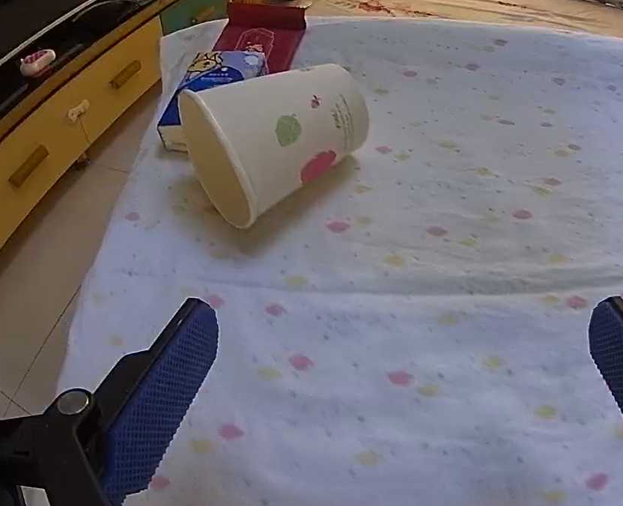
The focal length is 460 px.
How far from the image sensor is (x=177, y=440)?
0.552 ft

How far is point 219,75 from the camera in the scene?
275mm

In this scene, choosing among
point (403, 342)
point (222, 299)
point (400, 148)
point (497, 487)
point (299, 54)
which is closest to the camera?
point (497, 487)

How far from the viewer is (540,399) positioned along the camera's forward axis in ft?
0.533

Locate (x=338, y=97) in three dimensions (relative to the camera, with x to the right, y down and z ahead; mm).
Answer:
(12, -77, 220)

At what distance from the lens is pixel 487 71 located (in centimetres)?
30.2

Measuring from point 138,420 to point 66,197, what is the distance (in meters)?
1.458

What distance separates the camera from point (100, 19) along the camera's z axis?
4.363 ft

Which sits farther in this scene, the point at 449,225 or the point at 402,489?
the point at 449,225

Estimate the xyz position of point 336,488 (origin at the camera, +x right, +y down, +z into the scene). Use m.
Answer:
(0.005, 0.086, 0.152)

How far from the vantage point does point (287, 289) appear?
0.209m

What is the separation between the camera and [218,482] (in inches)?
6.19

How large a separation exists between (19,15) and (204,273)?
1.541 metres

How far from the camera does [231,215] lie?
227 millimetres

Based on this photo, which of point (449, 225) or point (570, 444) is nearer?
point (570, 444)

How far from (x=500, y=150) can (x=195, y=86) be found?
7.62 inches

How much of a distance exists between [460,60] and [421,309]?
8.30 inches

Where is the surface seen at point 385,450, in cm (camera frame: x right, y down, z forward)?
(2.4, 7.5, 16.0)

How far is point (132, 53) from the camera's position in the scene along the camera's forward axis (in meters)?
1.388

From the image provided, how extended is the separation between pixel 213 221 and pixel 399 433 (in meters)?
0.140

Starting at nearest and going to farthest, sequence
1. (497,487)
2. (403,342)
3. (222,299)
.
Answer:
(497,487) → (403,342) → (222,299)

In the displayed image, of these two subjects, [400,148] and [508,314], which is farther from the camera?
[400,148]

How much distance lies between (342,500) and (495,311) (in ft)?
0.342
